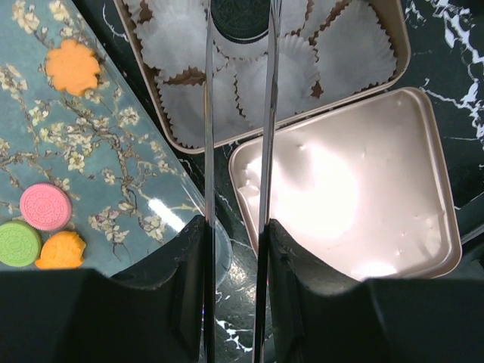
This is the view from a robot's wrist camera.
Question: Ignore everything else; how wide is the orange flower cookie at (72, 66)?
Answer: Approximately 42 mm

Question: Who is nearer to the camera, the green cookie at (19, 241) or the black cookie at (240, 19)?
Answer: The black cookie

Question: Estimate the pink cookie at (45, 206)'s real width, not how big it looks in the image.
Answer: Approximately 46 mm

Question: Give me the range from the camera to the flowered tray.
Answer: Approximately 266 mm

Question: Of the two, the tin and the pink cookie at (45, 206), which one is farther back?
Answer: The pink cookie

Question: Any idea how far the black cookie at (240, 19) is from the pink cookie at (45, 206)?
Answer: Approximately 241 mm

